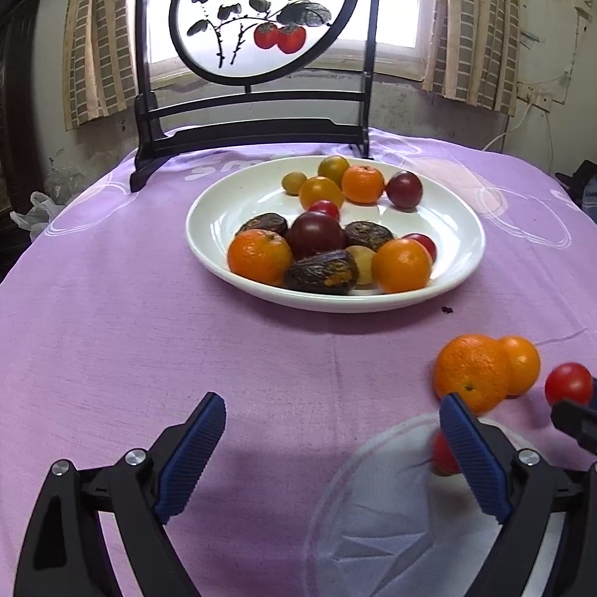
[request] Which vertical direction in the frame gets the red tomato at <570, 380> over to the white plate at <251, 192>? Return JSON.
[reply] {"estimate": "up"}
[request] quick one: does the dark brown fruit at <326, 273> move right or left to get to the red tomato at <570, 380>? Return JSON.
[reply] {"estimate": "right"}
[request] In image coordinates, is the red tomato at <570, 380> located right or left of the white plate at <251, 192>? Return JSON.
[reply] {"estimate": "right"}
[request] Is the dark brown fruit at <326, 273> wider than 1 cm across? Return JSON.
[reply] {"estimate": true}
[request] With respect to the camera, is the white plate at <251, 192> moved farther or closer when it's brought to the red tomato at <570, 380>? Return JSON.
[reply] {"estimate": "closer"}
